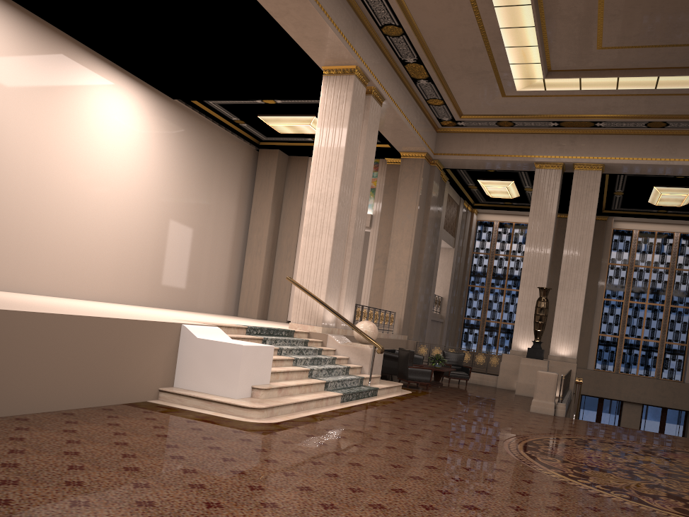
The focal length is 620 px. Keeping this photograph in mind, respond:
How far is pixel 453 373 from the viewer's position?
640 inches

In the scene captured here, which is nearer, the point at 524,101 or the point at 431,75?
the point at 431,75

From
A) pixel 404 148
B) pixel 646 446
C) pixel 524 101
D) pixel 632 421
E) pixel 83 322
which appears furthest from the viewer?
pixel 632 421

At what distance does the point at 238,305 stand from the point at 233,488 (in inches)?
637

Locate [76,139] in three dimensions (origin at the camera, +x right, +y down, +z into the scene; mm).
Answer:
(-5726, -2519, 13667)

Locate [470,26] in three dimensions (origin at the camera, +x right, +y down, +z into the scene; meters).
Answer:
(2.47, -4.51, 12.77)

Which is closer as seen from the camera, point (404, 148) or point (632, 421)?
point (404, 148)

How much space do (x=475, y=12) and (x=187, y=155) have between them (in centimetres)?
855

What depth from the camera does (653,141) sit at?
54.4ft

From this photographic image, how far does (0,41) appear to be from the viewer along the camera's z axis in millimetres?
11918

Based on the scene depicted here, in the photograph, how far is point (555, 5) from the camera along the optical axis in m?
11.9

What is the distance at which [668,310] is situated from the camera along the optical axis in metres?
22.5

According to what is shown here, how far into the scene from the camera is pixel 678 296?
886 inches

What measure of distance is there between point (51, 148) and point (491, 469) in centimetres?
1116

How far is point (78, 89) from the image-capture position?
13648 millimetres

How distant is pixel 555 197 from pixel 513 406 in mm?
7223

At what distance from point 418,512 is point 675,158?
15.1 meters

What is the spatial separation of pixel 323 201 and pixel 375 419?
566cm

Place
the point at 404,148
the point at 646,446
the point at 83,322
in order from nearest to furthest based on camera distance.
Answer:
the point at 83,322 → the point at 646,446 → the point at 404,148

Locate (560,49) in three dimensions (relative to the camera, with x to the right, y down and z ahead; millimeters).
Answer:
(4471, -4299, 13451)

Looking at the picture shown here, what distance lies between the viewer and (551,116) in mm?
16773

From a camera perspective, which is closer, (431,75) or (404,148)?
(431,75)

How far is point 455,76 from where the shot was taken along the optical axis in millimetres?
15207
